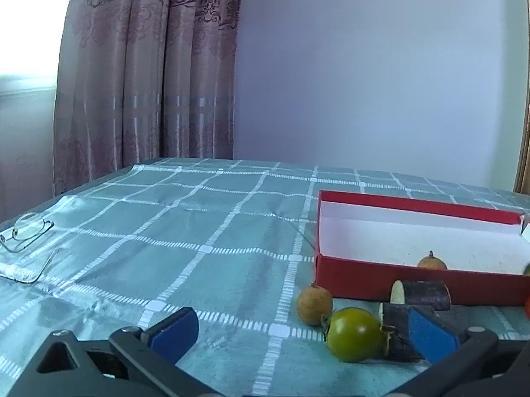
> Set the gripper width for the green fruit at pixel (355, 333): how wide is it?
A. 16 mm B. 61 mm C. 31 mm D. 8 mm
C
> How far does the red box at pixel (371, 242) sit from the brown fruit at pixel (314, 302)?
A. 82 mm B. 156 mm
B
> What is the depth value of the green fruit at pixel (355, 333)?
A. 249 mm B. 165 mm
B
